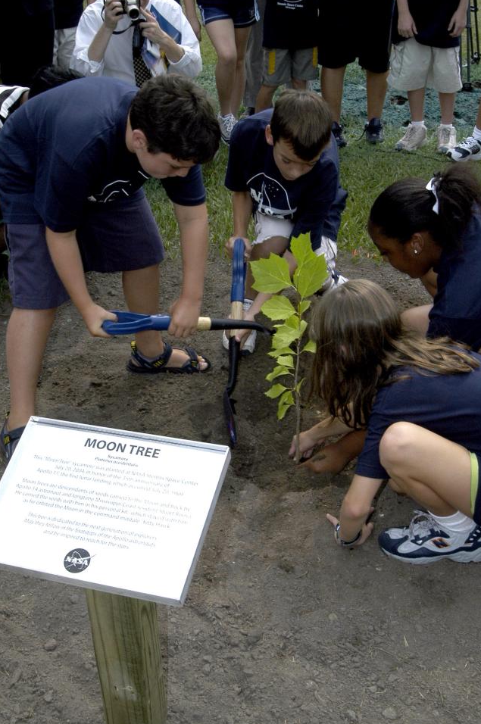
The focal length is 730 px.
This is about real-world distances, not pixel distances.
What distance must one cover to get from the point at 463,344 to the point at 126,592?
1.32 m

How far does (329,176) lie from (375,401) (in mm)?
1264

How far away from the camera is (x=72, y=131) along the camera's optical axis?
6.95 feet

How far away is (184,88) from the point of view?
2035mm

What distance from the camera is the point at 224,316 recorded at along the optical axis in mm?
3508

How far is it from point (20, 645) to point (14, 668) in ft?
0.23

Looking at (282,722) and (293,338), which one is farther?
(293,338)

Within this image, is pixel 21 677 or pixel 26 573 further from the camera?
pixel 21 677

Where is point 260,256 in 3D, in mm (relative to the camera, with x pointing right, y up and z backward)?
(91, 471, -3269)

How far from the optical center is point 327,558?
224cm

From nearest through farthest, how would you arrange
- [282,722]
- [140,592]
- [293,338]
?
[140,592] < [282,722] < [293,338]

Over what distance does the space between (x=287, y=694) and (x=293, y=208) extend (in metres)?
1.91

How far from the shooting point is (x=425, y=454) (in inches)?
76.7

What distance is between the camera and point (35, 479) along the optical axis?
1527 millimetres

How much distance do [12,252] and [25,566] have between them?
4.52 ft

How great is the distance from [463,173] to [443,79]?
3171 mm

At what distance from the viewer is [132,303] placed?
2909mm

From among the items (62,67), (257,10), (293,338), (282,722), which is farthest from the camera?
(257,10)

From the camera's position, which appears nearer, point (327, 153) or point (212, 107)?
point (212, 107)

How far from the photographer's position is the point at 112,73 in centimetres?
414

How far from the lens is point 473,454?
6.59 ft

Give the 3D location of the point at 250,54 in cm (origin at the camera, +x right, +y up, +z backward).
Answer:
(7, 226, -539)

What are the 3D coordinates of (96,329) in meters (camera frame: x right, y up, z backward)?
(-0.46, 0.11, -2.35)
